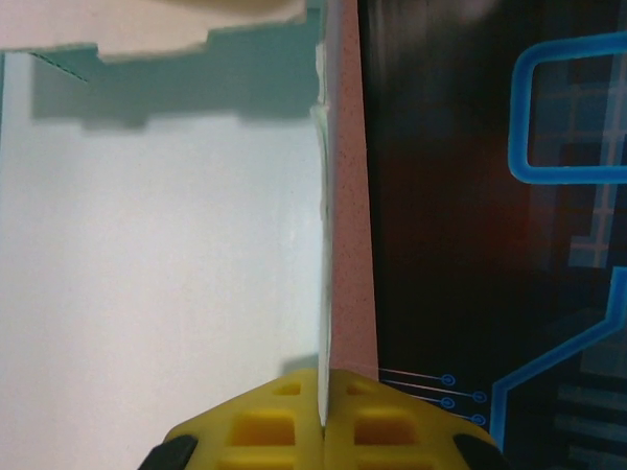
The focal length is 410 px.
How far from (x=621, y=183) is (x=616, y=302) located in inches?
4.97

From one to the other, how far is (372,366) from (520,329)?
18.0cm

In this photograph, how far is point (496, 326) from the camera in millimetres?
478

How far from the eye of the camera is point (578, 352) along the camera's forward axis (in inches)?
17.73

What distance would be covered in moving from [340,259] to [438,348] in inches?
8.85

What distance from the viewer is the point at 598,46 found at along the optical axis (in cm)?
35.8

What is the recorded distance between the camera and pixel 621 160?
1.240 ft

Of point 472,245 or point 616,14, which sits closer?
point 616,14

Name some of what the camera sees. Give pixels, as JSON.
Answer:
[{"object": "panel", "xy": [159, 255]}]

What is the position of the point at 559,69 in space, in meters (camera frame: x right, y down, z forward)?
(0.228, -0.154, 0.375)

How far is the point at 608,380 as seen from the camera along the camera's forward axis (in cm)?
44.7

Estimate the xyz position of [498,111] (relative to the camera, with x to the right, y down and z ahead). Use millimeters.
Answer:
(185, -124, 406)

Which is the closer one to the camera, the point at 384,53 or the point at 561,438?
the point at 384,53

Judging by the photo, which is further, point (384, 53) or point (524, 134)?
point (384, 53)

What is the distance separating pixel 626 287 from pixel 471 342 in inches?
6.75

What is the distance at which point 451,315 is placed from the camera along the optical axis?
497 millimetres

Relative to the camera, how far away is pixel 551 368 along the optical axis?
18.43 inches

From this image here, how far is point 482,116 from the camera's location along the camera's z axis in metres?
0.413
